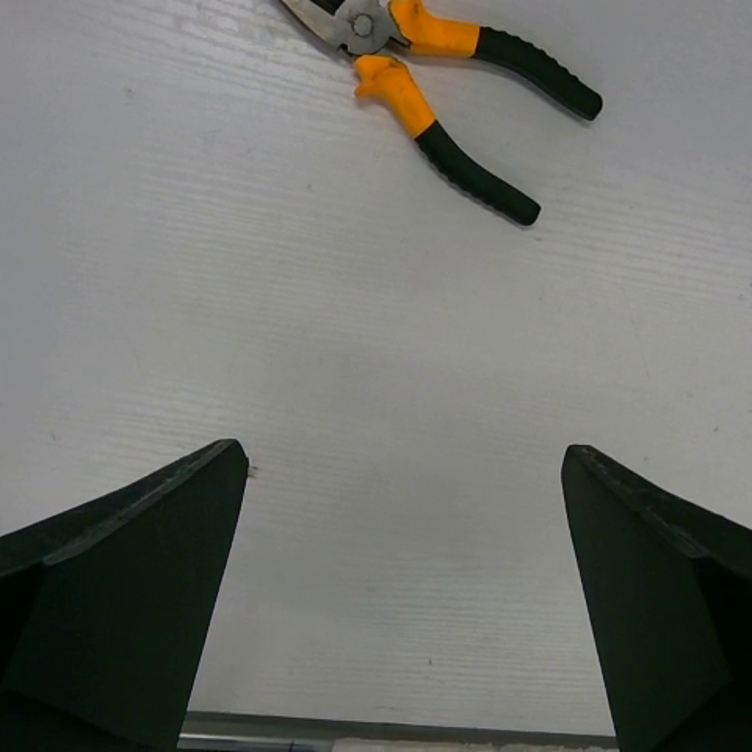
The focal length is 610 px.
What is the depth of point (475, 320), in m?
0.28
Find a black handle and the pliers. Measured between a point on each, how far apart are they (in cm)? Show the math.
Black handle: at (500, 47), depth ≈ 23.9 cm
Pliers: at (361, 27), depth ≈ 23.0 cm
Offset in the image plane ≈ 5.4 cm
Depth offset = 23.9 - 23.0 = 0.9 cm
Distance = sqrt(offset in the image plane^2 + depth offset^2) = sqrt(5.4^2 + 0.9^2) = 5.5 cm
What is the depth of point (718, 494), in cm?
32.0
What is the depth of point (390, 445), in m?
0.29
